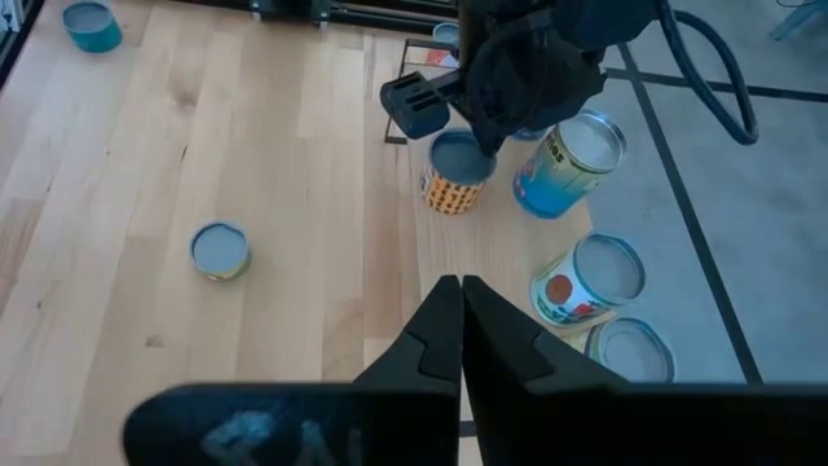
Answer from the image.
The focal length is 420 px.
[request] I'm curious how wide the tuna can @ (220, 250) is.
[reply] 6.4 centimetres
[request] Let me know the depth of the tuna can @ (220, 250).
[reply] 48.5 centimetres
